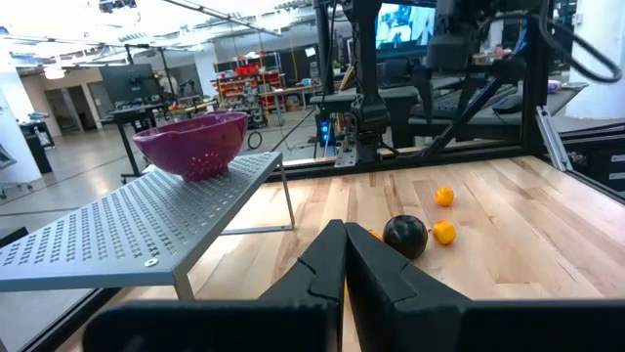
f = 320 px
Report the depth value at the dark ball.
402 mm
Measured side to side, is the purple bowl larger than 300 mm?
No
